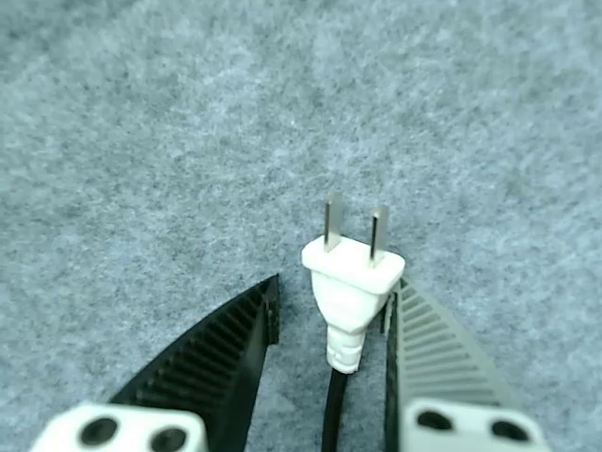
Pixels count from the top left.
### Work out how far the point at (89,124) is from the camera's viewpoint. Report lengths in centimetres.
About 10.1 cm.

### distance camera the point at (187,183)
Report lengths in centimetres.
About 10.6 cm.

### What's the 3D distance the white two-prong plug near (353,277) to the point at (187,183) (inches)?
About 1.9 in.

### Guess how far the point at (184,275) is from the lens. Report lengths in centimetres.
About 11.7 cm.

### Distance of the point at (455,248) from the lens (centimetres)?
About 11.2 cm.

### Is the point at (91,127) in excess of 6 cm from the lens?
Yes.

